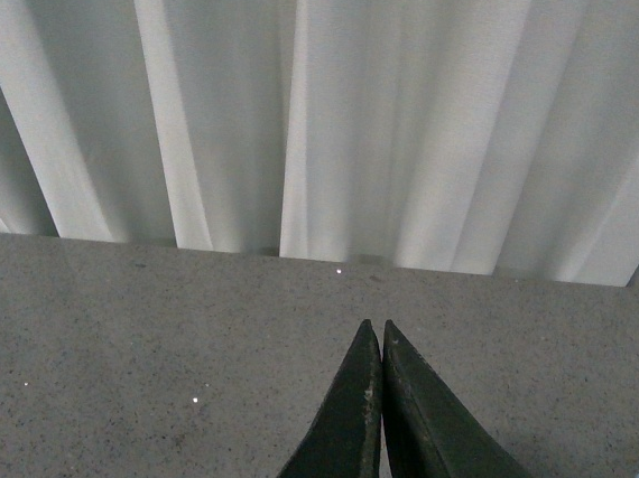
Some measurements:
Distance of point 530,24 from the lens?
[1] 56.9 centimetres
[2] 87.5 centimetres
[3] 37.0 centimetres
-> 3
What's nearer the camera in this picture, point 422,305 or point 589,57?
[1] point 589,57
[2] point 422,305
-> 1
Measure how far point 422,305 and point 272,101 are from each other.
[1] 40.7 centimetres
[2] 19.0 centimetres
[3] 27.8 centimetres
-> 3
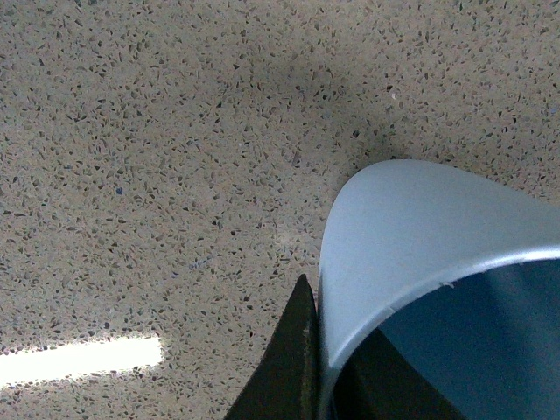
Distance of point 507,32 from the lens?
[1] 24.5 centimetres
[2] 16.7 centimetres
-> 2
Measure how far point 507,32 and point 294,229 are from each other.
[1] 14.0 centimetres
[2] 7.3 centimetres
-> 1
